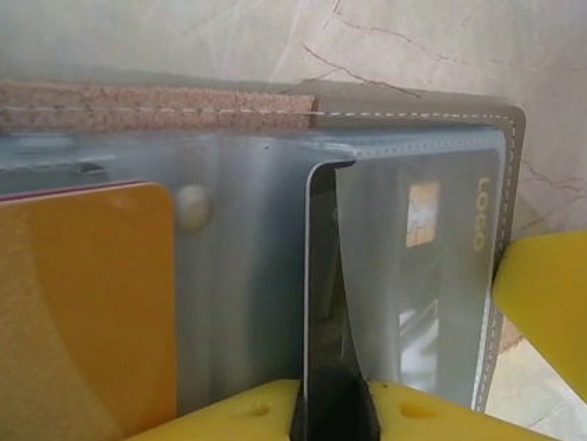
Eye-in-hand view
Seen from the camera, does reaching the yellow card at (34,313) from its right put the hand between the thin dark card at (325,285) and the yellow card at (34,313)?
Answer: yes
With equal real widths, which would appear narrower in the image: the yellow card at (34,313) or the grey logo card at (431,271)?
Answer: the grey logo card
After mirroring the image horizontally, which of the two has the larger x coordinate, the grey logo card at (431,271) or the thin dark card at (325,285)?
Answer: the thin dark card
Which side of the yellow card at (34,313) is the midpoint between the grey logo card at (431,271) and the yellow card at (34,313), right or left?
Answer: right
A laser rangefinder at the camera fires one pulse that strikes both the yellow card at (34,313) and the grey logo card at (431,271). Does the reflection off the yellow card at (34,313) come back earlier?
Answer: yes
